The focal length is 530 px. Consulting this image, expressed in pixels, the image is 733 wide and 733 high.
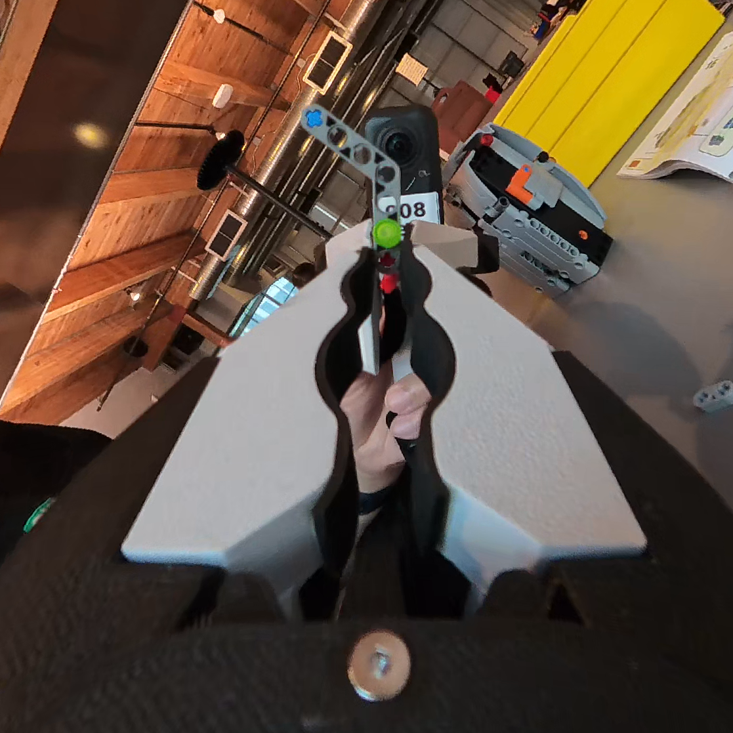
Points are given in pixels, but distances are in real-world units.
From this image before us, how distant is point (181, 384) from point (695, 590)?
0.078 metres

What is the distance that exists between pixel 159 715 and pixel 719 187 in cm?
30.9

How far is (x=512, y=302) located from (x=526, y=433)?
16.27 inches

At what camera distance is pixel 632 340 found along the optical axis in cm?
24.9

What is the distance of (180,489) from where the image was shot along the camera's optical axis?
7.5 centimetres

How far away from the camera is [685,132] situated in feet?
0.938

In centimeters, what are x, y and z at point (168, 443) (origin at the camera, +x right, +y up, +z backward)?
(-2.9, -1.0, -8.2)

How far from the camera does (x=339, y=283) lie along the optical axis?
0.378 feet

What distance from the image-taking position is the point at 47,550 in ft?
0.229

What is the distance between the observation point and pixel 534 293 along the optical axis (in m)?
0.430

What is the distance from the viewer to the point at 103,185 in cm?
376.4

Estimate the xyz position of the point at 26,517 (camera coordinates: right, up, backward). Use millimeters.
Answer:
(-197, -84, -335)

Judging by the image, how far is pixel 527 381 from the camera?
89 mm

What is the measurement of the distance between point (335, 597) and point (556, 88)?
43.3 cm

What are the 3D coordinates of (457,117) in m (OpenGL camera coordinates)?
(0.508, 1.385, -2.726)

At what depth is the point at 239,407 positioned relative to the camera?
87mm
